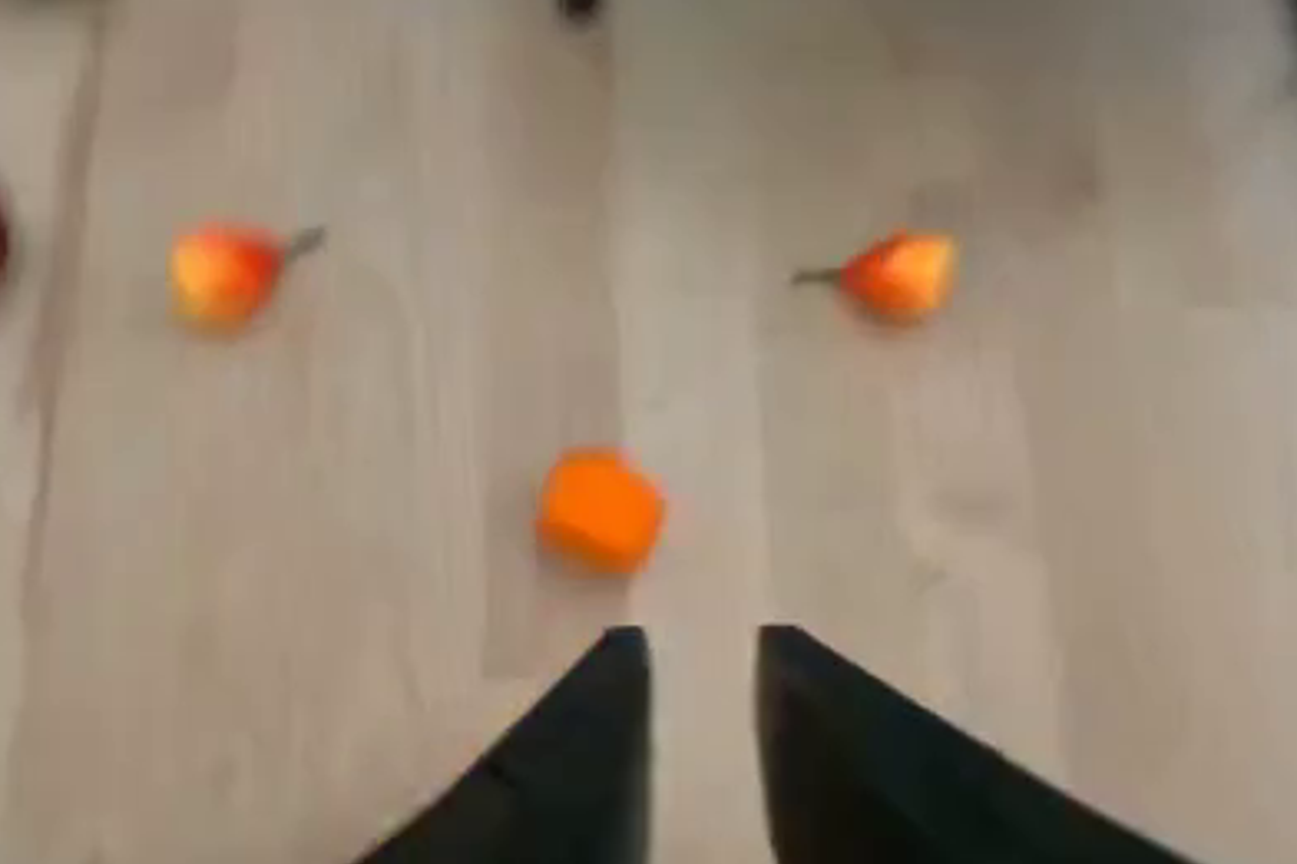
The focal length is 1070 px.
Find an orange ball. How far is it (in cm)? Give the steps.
Location: (597, 508)
Edges: (537, 511), (663, 511)
Size in the image = 663 - 537 = 126 px
Actual size: about 3.8 cm
Distance from the camera = focal length * actual size / size in the image = 1070 * 3.8 / 126 = 32.3 cm
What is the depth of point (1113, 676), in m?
0.352
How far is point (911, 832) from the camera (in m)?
0.064
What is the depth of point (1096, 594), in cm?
36.0
